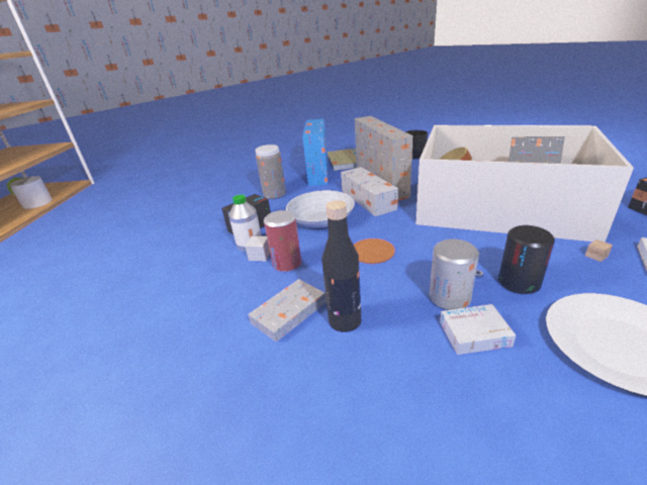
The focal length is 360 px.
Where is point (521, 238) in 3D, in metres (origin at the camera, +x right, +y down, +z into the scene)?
(0.343, -0.006, 0.618)

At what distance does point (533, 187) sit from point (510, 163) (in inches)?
2.93

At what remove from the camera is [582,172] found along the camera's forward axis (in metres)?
0.716

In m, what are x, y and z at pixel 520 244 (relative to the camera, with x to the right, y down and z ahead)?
(0.338, 0.003, 0.612)

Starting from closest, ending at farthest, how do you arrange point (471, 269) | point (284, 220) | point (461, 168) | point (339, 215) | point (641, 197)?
point (339, 215) → point (471, 269) → point (284, 220) → point (461, 168) → point (641, 197)

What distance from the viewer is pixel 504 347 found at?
55.8 cm

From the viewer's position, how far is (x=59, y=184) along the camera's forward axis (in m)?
1.381

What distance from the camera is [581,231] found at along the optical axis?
77.7cm

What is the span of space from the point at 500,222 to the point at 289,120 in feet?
4.854

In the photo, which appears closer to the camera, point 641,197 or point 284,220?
point 284,220

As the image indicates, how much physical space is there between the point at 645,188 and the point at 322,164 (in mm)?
826

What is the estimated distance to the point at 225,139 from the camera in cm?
178.3

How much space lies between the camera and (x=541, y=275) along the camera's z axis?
63.3cm

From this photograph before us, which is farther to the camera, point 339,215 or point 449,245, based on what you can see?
point 449,245

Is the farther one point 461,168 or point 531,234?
point 461,168

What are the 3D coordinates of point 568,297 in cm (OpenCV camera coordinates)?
(42.3, 9.5, 61.4)

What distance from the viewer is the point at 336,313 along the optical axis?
599 millimetres

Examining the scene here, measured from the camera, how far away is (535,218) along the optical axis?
797mm

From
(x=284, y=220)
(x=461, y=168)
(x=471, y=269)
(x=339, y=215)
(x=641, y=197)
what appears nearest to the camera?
(x=339, y=215)

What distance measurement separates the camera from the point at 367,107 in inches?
83.75

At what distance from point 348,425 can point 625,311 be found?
495mm

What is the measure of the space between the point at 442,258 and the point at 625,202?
665 millimetres

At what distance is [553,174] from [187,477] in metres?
0.830
